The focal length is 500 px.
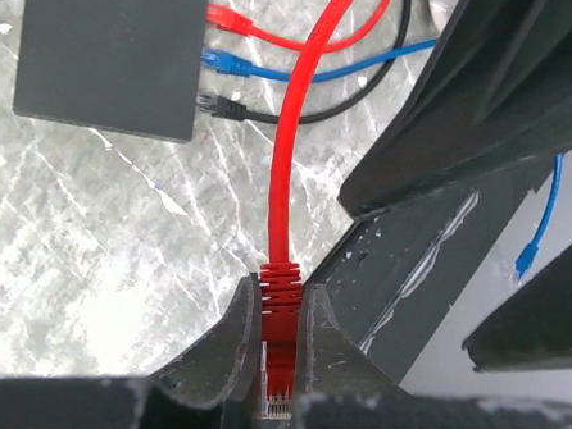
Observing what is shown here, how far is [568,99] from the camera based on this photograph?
0.088 meters

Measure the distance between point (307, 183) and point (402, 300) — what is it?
0.435 ft

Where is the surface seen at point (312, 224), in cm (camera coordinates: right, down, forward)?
(2.1, 0.8, 38.9)

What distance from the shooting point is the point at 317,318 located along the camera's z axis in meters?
0.109

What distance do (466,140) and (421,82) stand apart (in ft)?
0.088

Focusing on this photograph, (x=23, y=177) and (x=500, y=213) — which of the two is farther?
(x=500, y=213)

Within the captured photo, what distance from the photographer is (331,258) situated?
0.398 metres

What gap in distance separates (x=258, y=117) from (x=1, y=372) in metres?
0.231

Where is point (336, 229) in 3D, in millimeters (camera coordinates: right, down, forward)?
(41, 12, 398)

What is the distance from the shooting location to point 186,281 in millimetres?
352

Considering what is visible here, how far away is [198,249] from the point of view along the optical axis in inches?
13.93

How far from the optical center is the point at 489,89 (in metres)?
0.108

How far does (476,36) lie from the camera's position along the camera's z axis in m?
0.124

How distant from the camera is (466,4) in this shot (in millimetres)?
121

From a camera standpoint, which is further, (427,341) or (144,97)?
(427,341)

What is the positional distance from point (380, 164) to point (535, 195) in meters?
0.426

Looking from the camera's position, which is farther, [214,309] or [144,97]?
[214,309]

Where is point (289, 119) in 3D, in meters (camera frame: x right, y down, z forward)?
(0.001, -0.027, 0.147)

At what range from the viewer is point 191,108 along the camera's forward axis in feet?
1.059

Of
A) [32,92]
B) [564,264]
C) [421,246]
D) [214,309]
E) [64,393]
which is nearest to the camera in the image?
[64,393]

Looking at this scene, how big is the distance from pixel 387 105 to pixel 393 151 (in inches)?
12.01

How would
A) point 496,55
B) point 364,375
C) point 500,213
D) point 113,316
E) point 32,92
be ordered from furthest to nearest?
1. point 500,213
2. point 113,316
3. point 32,92
4. point 496,55
5. point 364,375

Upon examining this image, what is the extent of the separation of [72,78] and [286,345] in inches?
9.34
